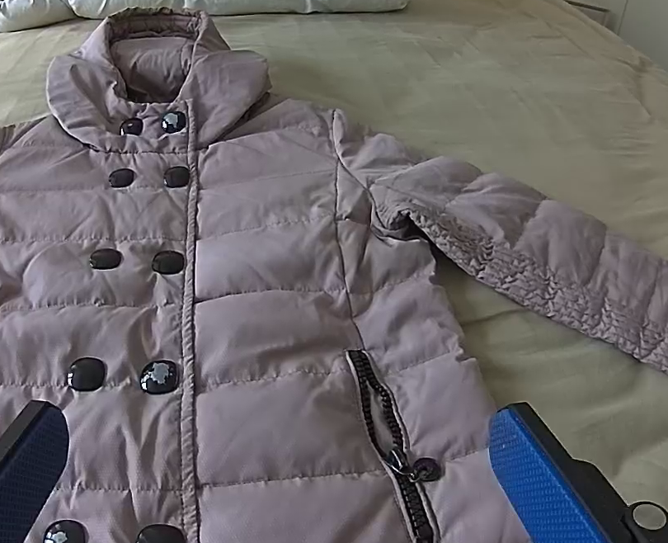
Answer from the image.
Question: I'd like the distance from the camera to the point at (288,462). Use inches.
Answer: 11.1 inches

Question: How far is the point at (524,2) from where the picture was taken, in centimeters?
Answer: 118.7 centimeters

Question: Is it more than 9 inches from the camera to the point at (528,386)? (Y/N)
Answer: Y

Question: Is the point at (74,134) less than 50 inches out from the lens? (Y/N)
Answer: Y

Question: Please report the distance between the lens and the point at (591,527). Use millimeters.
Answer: 69 millimeters

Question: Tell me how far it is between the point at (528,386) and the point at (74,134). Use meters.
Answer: 0.506 meters

